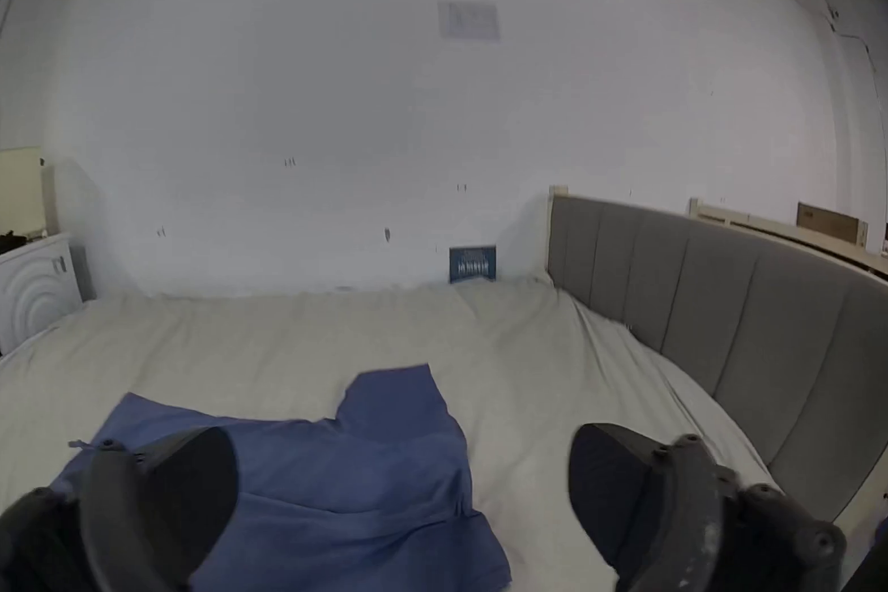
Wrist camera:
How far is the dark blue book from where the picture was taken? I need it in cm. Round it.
117

